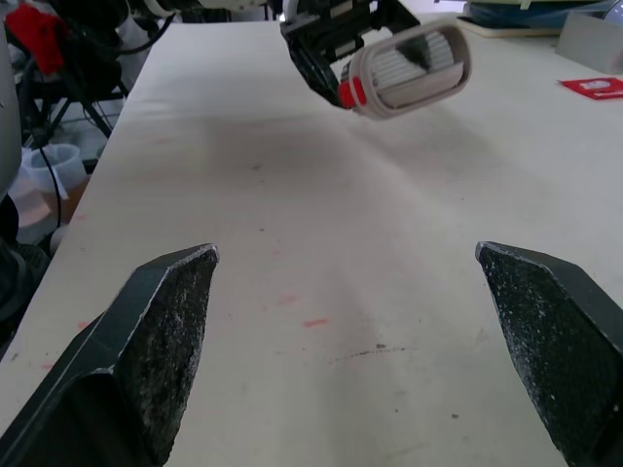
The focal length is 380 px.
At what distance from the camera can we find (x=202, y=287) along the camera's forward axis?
0.302 ft

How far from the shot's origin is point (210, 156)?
12.06 inches

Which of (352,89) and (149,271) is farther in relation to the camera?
(352,89)

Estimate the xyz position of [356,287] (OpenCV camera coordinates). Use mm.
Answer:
(22, 27, 193)

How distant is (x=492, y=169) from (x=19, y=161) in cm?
32.8

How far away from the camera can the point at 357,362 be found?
0.521 feet

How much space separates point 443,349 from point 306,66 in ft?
0.70

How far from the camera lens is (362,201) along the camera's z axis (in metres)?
0.26

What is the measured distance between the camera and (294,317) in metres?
0.18

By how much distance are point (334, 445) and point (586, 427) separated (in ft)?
0.30

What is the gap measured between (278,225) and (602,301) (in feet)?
0.60

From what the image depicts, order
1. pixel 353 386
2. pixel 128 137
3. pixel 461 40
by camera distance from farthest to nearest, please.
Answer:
pixel 128 137, pixel 461 40, pixel 353 386

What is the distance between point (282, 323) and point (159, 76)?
17.27 inches

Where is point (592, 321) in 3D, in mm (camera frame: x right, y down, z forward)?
(46, 14, 62)

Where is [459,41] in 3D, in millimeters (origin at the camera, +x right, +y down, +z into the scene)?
(86, -113, 221)

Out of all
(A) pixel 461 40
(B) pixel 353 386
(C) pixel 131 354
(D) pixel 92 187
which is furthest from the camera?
(D) pixel 92 187

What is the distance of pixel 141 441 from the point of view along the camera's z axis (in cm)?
6.2

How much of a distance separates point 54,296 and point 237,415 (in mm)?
120

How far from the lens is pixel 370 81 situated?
22.2 cm

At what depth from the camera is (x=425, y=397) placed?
0.481ft

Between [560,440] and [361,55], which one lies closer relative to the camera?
[560,440]

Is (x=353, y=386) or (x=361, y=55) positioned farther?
(x=361, y=55)

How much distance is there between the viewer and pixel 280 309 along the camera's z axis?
18.1 centimetres
